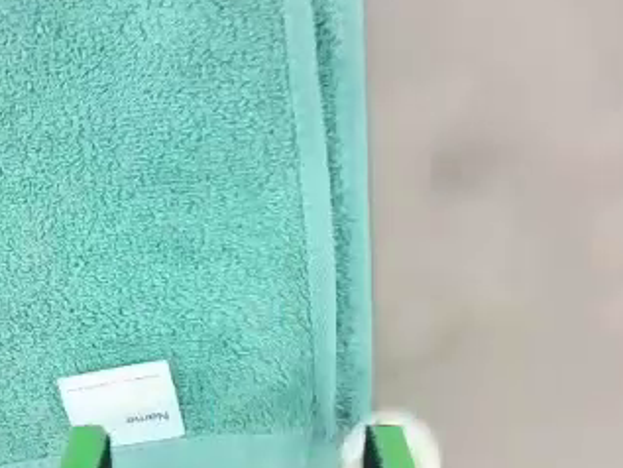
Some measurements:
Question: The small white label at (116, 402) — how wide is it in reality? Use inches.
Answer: about 1.4in

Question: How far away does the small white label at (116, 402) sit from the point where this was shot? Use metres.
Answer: about 0.220m

